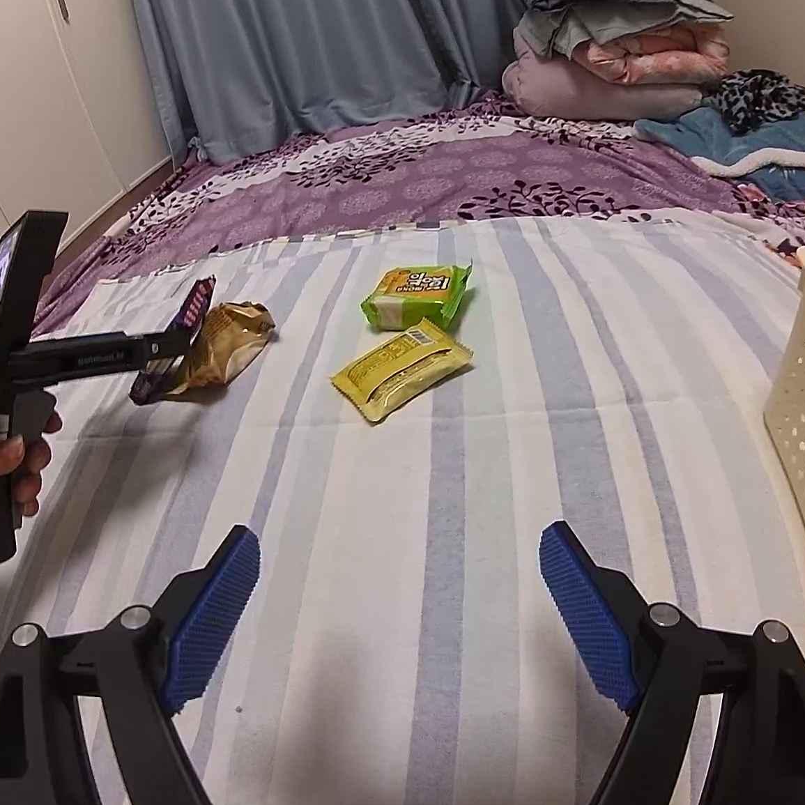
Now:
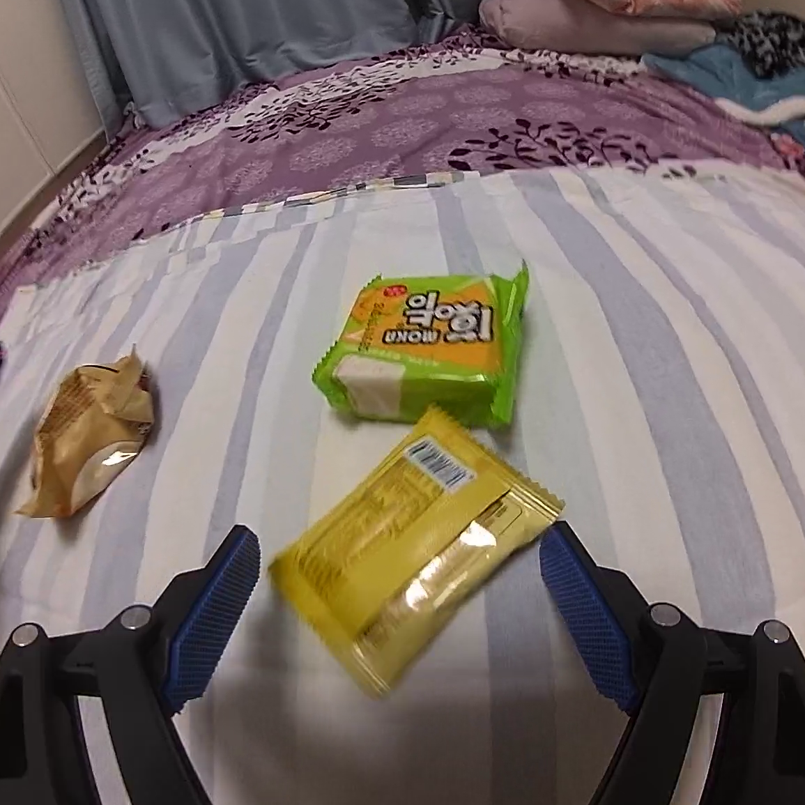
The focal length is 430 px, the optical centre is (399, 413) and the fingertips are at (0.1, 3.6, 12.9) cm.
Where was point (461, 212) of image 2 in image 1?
[453, 245]
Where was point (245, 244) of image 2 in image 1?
[310, 258]
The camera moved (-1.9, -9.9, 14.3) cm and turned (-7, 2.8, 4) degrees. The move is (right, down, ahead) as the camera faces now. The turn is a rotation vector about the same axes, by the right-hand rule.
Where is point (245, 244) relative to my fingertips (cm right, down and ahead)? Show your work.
In image 1: (310, 258)
Lens distortion: noticeable, but triangulation still works here
Without the rotation = (310, 258) rotated by (7, -2.8, -4) degrees = (269, 201)
Parallax in y = 201 - 244 = -43 px
Pixels from centre = 201 - 413 = -212 px
Depth = (focal length · move down - pixels from centre · move ahead) / parallax = (430 · (-9.9) - (-212) · 14.3) / (-43) = (-4257 - (-3031.6)) / (-43) = -1225.4 / (-43) = 28.5 cm
Right of the camera ≈ -11.4 cm
Down from the camera ≈ -12.5 cm
From the fingertips = (right, down, depth) - fingertips = (-11.4, -12.5, 28.5) - (0.1, 3.6, 12.9) = (-11.5, -16.1, 15.6) cm
Would the fingertips close on that exact spot? no
